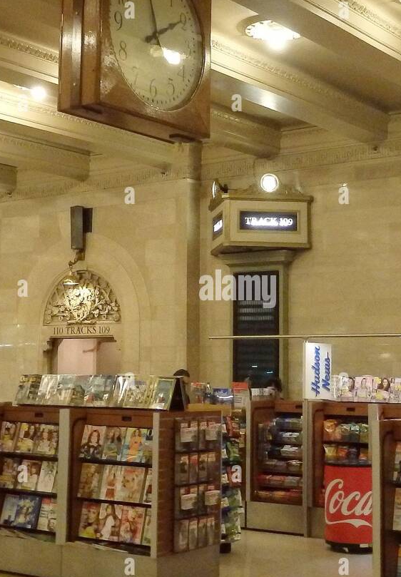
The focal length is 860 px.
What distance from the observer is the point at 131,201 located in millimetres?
12805

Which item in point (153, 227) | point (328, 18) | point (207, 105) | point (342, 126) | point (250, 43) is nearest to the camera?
point (207, 105)

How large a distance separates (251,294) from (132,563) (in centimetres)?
589

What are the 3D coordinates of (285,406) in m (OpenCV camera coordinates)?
(0.96, 1.33, 9.63)

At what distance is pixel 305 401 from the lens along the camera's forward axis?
30.3 feet

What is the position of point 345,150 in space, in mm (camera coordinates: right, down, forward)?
(1917, -1824, 11313)

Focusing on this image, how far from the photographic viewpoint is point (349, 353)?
11.0 meters

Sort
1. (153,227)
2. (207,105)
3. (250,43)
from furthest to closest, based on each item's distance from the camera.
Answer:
(153,227) > (250,43) > (207,105)

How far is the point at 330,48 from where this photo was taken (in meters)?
7.73

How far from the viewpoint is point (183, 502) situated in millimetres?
6538

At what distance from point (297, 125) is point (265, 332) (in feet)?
9.26

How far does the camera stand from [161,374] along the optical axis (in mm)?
12114

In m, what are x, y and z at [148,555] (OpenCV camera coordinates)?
(-0.39, 2.01, 6.39)

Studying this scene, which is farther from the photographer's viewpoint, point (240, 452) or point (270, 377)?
point (270, 377)

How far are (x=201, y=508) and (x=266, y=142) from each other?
6120 millimetres

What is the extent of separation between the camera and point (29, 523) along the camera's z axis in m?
7.21

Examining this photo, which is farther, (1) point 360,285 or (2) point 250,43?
(1) point 360,285

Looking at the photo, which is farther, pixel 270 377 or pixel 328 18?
pixel 270 377

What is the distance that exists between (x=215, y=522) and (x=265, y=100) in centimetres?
477

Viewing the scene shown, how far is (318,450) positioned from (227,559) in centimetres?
187

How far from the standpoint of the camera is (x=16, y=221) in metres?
14.2

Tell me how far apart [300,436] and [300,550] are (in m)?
1.53

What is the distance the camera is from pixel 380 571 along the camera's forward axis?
17.4 feet
